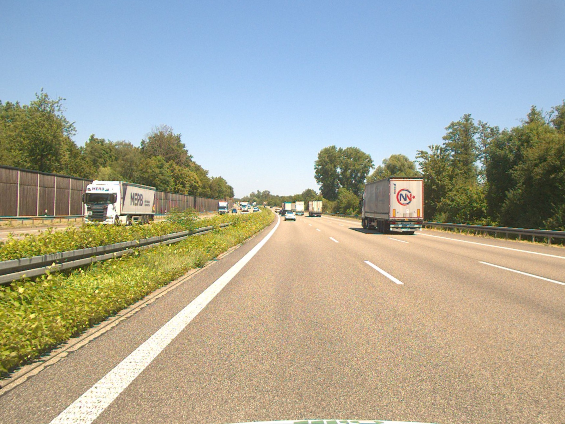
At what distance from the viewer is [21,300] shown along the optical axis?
25.7 ft

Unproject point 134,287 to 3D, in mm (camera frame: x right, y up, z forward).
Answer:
(-2638, -1284, 10324)

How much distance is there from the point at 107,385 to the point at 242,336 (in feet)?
7.47

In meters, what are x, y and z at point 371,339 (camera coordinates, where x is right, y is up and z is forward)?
(1.10, -1.49, 7.01)

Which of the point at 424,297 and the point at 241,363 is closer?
the point at 241,363

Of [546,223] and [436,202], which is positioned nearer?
[546,223]

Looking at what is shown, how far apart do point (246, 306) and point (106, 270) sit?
11.4 feet

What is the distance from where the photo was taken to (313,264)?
17.4m

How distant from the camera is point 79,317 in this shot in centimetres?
735

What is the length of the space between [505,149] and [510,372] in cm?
4272

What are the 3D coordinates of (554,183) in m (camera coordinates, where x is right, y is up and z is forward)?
(16.60, 1.64, 34.07)

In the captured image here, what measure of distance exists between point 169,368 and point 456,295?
6.70 meters

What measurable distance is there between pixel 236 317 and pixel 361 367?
310cm

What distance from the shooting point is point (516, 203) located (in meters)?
41.3

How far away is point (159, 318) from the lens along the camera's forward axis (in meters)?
8.48

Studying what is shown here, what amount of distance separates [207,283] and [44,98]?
5501 cm

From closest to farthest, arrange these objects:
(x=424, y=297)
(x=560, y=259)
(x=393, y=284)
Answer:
1. (x=424, y=297)
2. (x=393, y=284)
3. (x=560, y=259)

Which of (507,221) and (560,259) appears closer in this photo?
(560,259)

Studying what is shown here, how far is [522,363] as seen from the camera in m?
5.93

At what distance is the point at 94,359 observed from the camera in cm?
610

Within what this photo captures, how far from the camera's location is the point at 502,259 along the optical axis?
19155mm

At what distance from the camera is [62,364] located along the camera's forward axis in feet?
19.9

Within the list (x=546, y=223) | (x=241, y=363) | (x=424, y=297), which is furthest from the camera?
(x=546, y=223)
